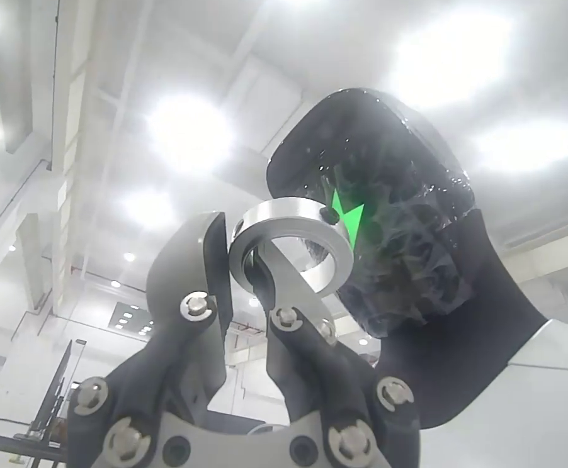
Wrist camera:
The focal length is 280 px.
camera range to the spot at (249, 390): 4.97 meters.
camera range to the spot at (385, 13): 2.21 meters.
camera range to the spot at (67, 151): 2.73 meters.
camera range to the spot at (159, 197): 3.59 meters.
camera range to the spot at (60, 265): 3.88 meters.
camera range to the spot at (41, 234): 3.65 meters.
